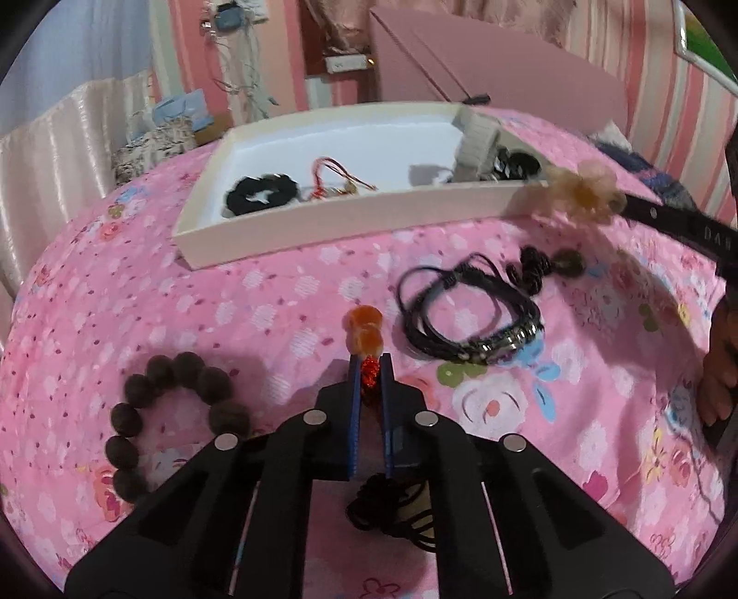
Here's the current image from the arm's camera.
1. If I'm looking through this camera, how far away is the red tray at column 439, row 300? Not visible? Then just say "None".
None
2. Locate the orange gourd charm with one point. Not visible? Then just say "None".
column 364, row 330
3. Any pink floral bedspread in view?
yes
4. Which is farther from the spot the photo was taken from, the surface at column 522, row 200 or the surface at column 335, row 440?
the surface at column 522, row 200
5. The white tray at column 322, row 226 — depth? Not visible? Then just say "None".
17.8 cm
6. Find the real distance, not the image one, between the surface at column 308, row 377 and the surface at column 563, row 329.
14.2 cm
